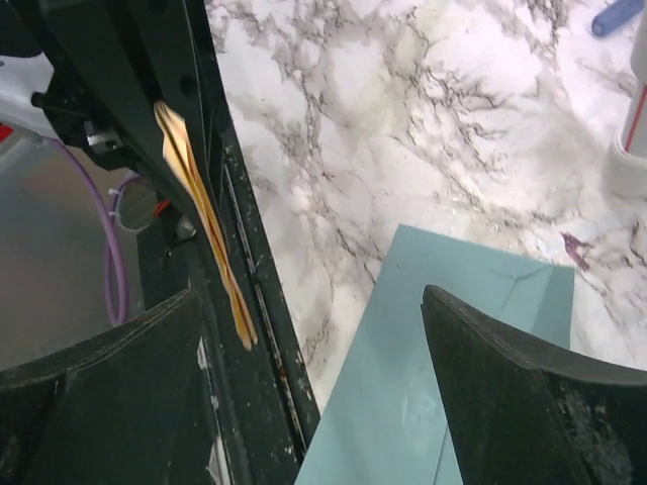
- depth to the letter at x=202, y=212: 7.3 inches
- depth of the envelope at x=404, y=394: 10.7 inches
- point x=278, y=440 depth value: 11.9 inches
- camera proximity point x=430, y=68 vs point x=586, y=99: point x=586, y=99
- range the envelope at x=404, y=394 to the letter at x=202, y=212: 7.2 inches
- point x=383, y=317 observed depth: 11.6 inches
